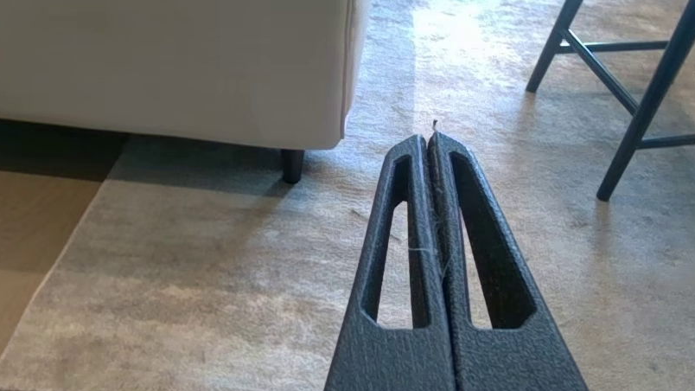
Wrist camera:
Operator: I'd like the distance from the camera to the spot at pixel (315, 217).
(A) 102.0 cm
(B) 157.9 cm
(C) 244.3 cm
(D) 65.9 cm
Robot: (A) 102.0 cm
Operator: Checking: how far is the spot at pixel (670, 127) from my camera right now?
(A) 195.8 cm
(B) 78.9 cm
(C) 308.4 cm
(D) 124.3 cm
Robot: (D) 124.3 cm
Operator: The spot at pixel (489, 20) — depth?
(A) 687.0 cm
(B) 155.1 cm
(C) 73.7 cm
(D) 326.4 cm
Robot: (B) 155.1 cm
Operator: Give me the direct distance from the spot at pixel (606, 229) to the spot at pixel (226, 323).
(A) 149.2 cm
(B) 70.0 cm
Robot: (B) 70.0 cm
